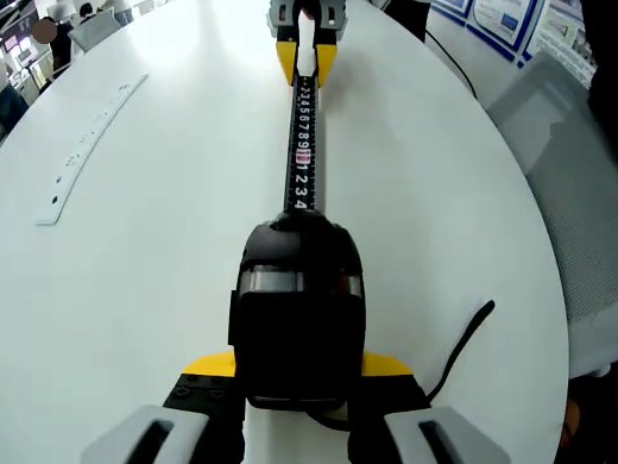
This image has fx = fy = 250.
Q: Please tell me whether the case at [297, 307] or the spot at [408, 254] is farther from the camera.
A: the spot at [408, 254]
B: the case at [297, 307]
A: A
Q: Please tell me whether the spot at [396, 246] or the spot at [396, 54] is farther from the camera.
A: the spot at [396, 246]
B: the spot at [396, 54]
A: B
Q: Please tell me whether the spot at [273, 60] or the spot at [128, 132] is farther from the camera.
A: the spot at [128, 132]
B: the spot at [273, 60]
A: B
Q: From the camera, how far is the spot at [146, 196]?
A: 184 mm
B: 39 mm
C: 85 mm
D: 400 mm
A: A
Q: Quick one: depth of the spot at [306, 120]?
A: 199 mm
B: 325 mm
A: A
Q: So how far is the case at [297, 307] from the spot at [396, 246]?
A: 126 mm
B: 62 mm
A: A
